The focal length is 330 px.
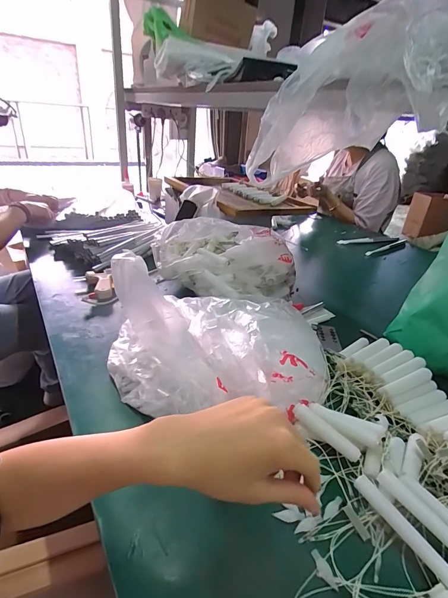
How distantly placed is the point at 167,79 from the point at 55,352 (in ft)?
2.486

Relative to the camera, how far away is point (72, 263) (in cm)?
89.6

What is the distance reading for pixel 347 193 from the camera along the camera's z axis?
4.566ft

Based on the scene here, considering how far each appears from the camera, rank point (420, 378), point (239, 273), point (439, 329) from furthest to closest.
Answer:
1. point (239, 273)
2. point (439, 329)
3. point (420, 378)

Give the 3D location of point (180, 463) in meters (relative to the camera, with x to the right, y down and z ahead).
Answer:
(-0.030, 0.114, 0.232)

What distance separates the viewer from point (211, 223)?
764 millimetres

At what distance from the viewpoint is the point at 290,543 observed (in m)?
0.324

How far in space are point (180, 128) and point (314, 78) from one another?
1.117m

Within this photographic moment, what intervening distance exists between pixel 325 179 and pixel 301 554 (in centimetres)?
148.9

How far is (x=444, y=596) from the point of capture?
278 mm

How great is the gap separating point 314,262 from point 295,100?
65.1cm

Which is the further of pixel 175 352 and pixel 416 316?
pixel 416 316

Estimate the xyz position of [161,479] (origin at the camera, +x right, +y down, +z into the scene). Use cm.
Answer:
(-4.4, 12.8, 23.7)

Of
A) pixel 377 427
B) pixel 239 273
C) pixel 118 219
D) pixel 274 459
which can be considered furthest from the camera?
pixel 118 219

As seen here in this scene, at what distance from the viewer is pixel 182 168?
1.609 m

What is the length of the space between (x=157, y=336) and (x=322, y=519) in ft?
0.905

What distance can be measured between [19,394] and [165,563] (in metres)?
1.550

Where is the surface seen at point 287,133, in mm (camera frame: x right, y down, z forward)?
(102, -267, 541)

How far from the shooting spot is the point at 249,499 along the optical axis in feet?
0.783

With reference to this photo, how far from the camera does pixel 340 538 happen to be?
0.332 metres

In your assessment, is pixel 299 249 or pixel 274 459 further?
pixel 299 249

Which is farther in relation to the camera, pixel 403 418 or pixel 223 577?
pixel 403 418

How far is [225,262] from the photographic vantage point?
67.4cm
